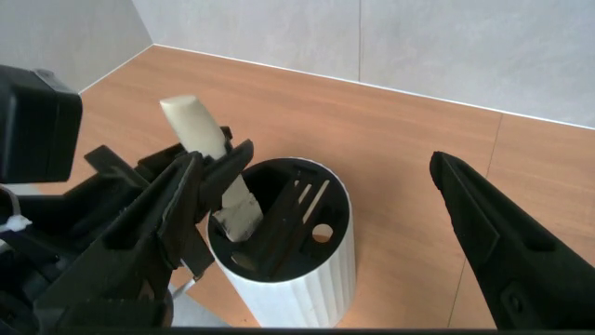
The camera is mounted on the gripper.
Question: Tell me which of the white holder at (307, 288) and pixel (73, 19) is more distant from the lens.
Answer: Pixel (73, 19)

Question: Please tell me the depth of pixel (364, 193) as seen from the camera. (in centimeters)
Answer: 56.3 cm

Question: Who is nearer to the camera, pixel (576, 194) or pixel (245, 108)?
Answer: Pixel (576, 194)

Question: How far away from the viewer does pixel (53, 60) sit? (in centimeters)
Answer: 83.7 cm

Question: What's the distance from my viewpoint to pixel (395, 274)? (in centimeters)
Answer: 45.2 cm

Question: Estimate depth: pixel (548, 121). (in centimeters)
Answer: 56.0 cm

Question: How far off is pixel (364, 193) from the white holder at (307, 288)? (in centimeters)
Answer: 30.4 cm

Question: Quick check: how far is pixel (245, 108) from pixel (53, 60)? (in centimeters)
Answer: 57.8 cm

